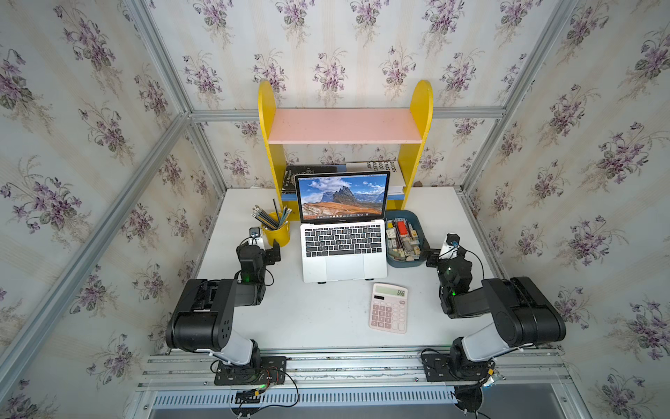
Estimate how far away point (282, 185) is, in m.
1.009
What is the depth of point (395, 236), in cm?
102.3
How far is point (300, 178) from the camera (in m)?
0.793
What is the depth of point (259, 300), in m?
0.709
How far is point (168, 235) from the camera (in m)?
0.891
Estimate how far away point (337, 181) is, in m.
0.805
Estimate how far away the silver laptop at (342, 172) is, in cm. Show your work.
Actual size ~ 29.3 cm
Opposite edges: (295, 174), (389, 170)
Apparent size = sqrt((389 - 295)**2 + (174 - 170)**2) = 94 px
Focal length ~ 260 px
Depth = focal length * actual size / apparent size = 260 * 29.3 / 94 = 81.0 cm
